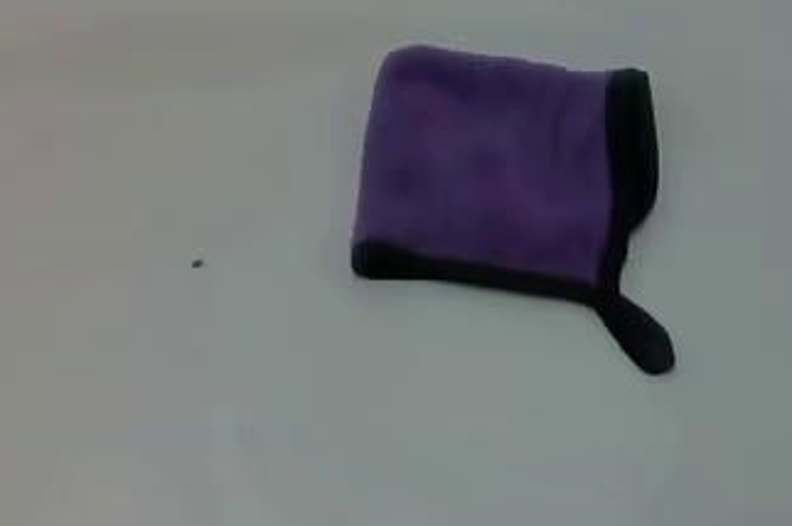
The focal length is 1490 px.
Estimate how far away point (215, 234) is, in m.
0.608
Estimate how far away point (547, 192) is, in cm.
61.0
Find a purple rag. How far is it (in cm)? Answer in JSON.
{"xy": [510, 175], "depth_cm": 61.5}
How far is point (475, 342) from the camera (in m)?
0.580
